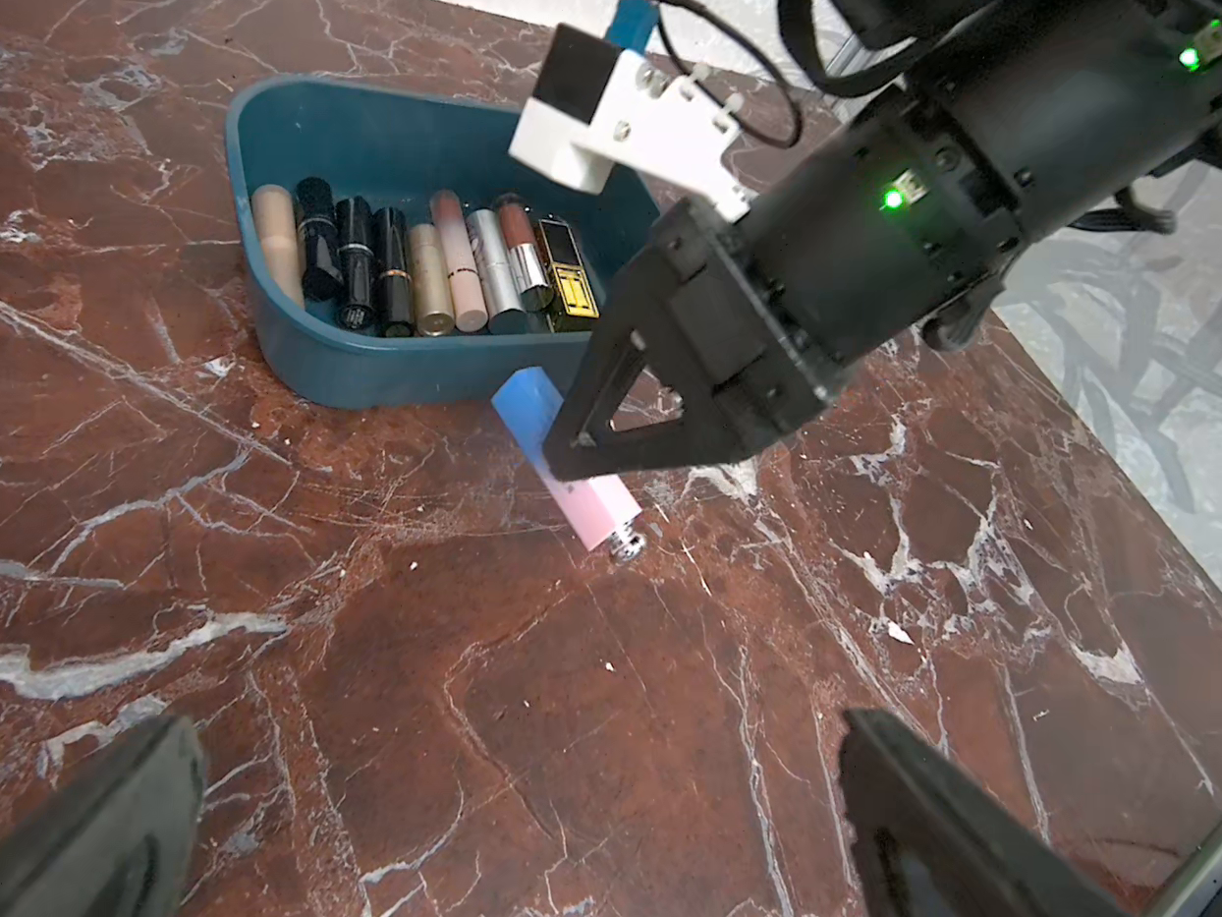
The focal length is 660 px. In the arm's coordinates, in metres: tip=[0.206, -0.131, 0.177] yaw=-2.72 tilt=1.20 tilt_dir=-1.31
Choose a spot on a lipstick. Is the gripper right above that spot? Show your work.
Lipstick: at (530, 413)
Going straight down, the gripper lands at: (314, 867)
Error right in the image ≈ 0.048 m
Error up in the image ≈ 0.135 m
Image right, in the arm's axes = (cos(yaw), sin(yaw)) = (cos(-2.72), sin(-2.72)) = (-0.912, -0.409)
Image up, in the arm's axes = (-sin(yaw), cos(yaw)) = (0.409, -0.912)
Move = error right × image right + error up × image up = 0.048 × (-0.912, -0.409) + 0.135 × (0.409, -0.912) = (0.011, -0.143) m
New position = tip + move = (0.206, -0.131) + (0.011, -0.143) = (0.217, -0.274) m
Distance to move = √(0.011² + (-0.143)²) = 0.143 m
Lined up (within 0.02 m)? 0.143 ≥ 0.02, so no
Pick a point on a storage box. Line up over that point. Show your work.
Storage box: at (290, 359)
Going straight down, the gripper lands at: (314, 867)
Error right in the image ≈ -0.047 m
Error up in the image ≈ 0.162 m
Image right, in the arm's axes = (cos(yaw), sin(yaw)) = (cos(-2.72), sin(-2.72)) = (-0.912, -0.409)
Image up, in the arm's axes = (-sin(yaw), cos(yaw)) = (0.409, -0.912)
Move = error right × image right + error up × image up = -0.047 × (-0.912, -0.409) + 0.162 × (0.409, -0.912) = (0.109, -0.129) m
New position = tip + move = (0.206, -0.131) + (0.109, -0.129) = (0.315, -0.260) m
Distance to move = √(0.109² + (-0.129)²) = 0.169 m
Lined up before the move (within 0.02 m)? 0.169 ≥ 0.02, so no
